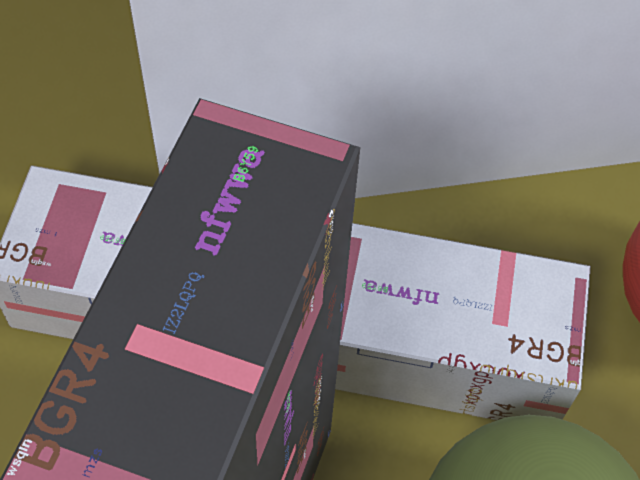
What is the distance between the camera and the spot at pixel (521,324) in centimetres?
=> ~35.8 centimeters
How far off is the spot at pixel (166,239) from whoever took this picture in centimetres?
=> ~21.8 centimeters
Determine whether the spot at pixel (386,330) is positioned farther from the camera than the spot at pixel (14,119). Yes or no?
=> no
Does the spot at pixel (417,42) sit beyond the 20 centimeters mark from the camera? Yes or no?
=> yes
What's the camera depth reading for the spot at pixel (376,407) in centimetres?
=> ~38.3 centimeters
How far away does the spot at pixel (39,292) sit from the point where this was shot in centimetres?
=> ~36.3 centimeters
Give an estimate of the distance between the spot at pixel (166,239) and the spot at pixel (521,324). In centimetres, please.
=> ~17.2 centimeters
